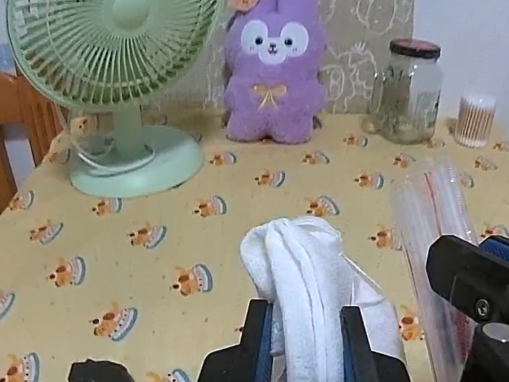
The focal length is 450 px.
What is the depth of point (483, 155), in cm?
61.2
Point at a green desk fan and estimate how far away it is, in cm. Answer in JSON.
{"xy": [115, 27], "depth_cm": 34.6}
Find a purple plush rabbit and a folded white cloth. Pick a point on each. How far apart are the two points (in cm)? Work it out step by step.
Purple plush rabbit: at (271, 70), depth ~ 57.1 cm
Folded white cloth: at (310, 272), depth ~ 11.2 cm
Offset across the image ~ 19.3 cm
Depth offset = 57.1 - 11.2 = 45.9 cm
Straight-line distance = sqrt(offset across the image**2 + depth offset**2) = sqrt(19.3**2 + 45.9**2) = 49.8 cm
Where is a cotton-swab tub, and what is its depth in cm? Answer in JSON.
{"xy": [476, 120], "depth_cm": 62.0}
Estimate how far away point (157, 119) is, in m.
0.662
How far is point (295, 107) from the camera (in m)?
0.589
